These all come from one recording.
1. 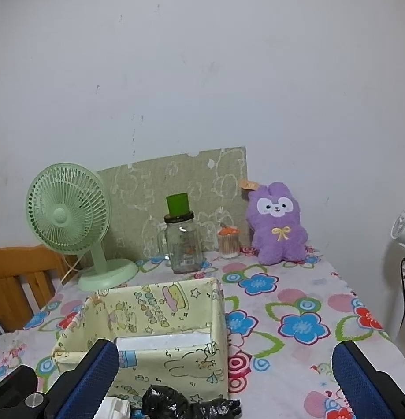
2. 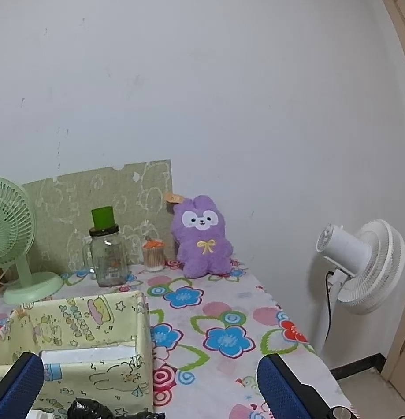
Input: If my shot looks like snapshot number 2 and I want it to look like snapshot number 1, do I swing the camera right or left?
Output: left
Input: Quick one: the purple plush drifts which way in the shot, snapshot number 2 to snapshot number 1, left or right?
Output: right
